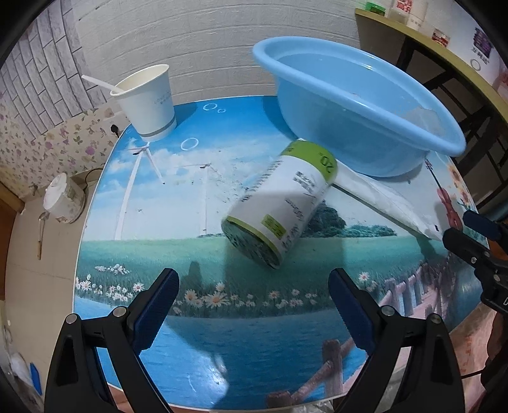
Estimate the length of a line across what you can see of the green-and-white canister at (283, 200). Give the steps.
True span ≈ 4.2 cm
Opposite edges: (255, 181), (310, 219)
Span in the image = √((310 − 255)² + (219 − 181)²) = 67 px
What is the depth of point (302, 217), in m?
0.12
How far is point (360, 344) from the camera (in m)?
0.06
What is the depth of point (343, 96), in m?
0.09
